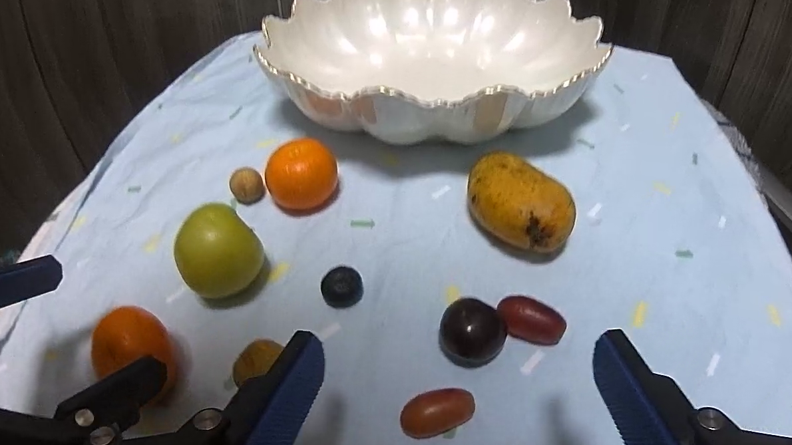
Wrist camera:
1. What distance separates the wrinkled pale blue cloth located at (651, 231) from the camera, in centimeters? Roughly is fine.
23
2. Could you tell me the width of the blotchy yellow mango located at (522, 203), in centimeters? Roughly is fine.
4
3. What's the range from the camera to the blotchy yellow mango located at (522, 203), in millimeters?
201
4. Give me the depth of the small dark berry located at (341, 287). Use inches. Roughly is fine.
7
